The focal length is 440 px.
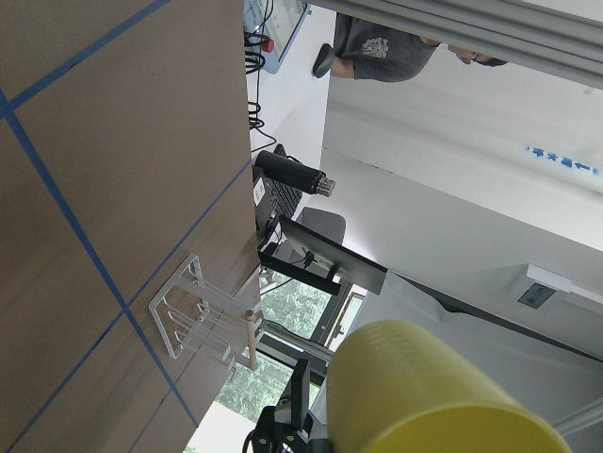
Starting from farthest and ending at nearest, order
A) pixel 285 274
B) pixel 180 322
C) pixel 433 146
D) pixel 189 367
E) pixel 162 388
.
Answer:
pixel 433 146
pixel 285 274
pixel 189 367
pixel 162 388
pixel 180 322

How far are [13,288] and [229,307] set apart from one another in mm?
362

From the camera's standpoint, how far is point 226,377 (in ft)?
4.68

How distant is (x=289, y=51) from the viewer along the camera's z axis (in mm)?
1136

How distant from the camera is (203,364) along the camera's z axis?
1.16 metres

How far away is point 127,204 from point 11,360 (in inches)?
9.20

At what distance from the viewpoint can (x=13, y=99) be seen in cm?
39.3

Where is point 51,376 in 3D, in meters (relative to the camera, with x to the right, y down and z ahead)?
(-0.342, 0.200, 0.596)

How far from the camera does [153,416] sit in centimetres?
98.3

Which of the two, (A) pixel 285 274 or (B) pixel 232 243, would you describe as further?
(A) pixel 285 274

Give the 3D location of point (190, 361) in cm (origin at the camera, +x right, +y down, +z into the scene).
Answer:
(-27.1, 32.4, 107.0)

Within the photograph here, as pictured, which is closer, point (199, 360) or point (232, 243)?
point (232, 243)

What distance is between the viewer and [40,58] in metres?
0.40

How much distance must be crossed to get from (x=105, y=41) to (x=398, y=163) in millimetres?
2188

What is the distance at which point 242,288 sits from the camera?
1207mm

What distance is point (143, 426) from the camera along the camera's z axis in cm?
95.3

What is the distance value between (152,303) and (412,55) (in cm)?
137.1

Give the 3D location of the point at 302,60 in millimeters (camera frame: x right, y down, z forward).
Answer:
(3, -476, 1242)

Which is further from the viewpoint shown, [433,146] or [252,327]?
[433,146]

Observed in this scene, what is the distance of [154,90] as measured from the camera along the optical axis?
565mm

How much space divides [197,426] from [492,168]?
6.745ft

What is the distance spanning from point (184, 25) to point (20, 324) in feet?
1.37

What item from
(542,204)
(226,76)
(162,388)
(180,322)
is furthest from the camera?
(542,204)
